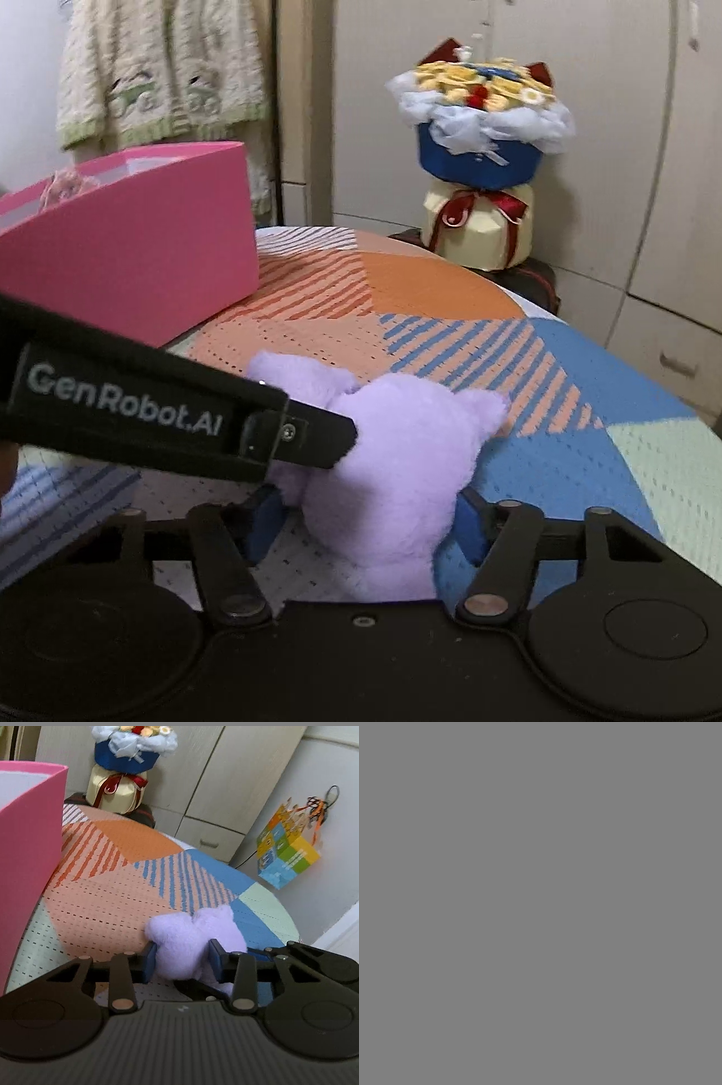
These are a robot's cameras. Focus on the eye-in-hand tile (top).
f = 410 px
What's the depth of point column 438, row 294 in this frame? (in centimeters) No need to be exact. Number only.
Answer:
32
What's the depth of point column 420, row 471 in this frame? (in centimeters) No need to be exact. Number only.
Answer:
13
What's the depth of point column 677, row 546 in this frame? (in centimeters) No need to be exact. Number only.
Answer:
14
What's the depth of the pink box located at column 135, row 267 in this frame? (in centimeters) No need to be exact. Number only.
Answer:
21
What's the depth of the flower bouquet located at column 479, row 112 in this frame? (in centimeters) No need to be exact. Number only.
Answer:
47
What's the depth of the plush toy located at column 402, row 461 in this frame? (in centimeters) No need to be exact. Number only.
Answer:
13
